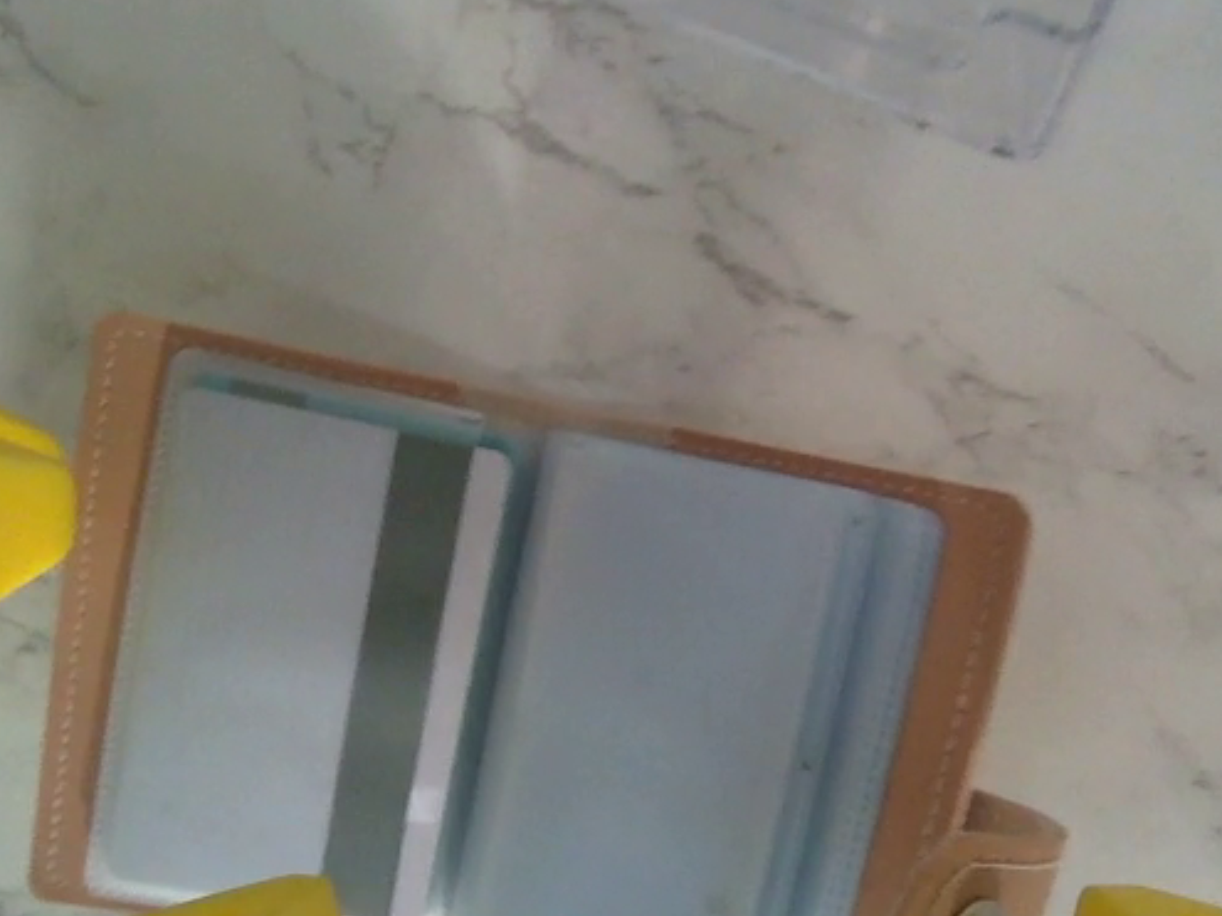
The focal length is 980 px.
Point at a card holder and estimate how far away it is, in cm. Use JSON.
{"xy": [670, 672], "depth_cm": 14.0}
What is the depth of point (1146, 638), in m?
0.156
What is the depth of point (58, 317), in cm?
18.8
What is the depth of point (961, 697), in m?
0.124
